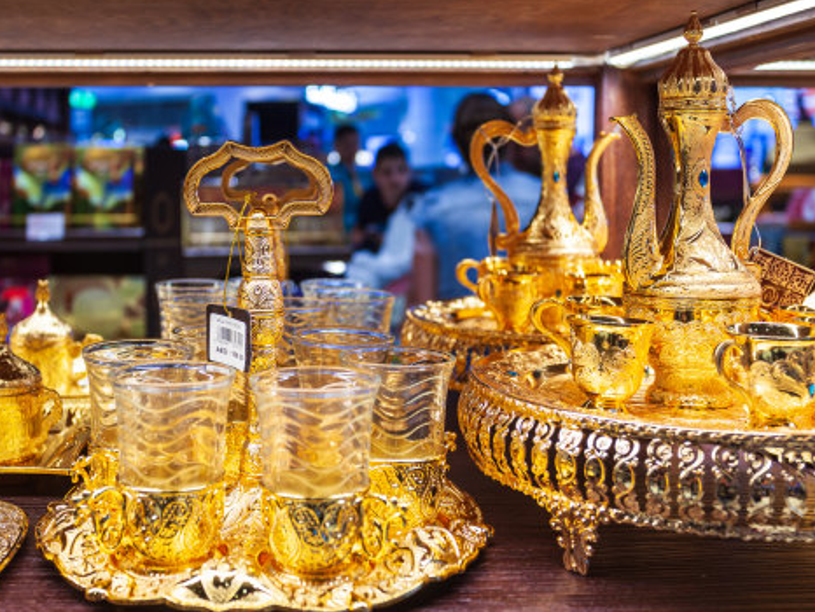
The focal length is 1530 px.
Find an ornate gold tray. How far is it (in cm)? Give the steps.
Location: (261, 574)
Opposite edges: (58, 567), (474, 556)
Apparent size = √((474 - 58)² + (567 - 556)²) = 416 px
Actual size ≈ 26.9 cm
Distance = focal length × actual size / apparent size = 1530 × 26.9 / 416 = 98.9 cm
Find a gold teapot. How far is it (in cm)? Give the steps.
Location: (693, 235)
Opposite edges: (682, 406), (696, 18)
Apparent size = √((696 - 682)² + (406 - 18)²) = 388 px
Actual size ≈ 28.3 cm
Distance = focal length × actual size / apparent size = 1530 × 28.3 / 388 = 111.6 cm
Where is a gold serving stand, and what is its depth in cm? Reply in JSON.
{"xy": [705, 462], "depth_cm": 97.4}
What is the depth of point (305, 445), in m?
0.970
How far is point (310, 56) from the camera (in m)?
1.539
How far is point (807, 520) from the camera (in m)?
0.963
